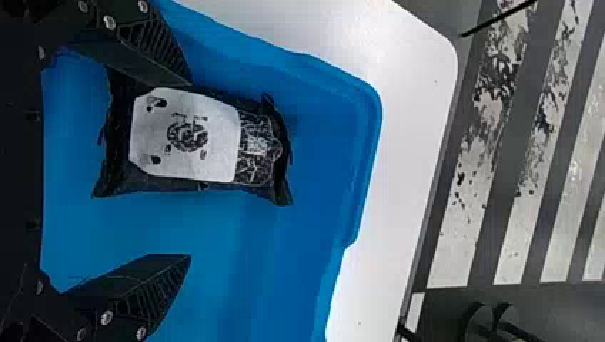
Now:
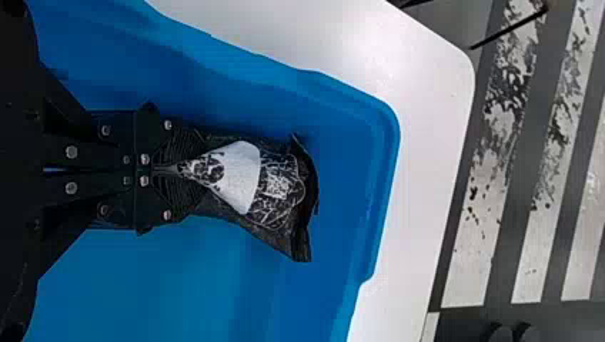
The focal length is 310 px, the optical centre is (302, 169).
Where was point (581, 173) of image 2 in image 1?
[565, 161]
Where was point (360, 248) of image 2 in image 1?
[344, 216]
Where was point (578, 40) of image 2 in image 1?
[567, 29]
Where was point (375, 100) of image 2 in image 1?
[361, 81]
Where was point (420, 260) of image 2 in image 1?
[402, 233]
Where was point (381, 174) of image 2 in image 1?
[364, 149]
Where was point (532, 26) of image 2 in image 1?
[523, 14]
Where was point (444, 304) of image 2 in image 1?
[429, 285]
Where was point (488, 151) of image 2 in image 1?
[476, 138]
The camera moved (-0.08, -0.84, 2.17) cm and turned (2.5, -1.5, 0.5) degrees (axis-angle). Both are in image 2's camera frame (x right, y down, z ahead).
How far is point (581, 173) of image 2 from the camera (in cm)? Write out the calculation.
In image 1: (565, 161)
Lens distortion: small
Corrected for the turn = (565, 161) rotated by (-2.5, 1.5, -0.5) degrees = (579, 172)
Shift in x = 579 - 581 = -2 px, too small to triangulate
Estimated depth ≈ 229.4 cm
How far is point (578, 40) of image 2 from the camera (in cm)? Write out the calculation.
In image 1: (567, 29)
Lens distortion: small
Corrected for the turn = (567, 29) rotated by (-2.5, 1.5, -0.5) degrees = (575, 40)
Shift in x = 575 - 578 = -3 px, too small to triangulate
Estimated depth ≈ 205.7 cm
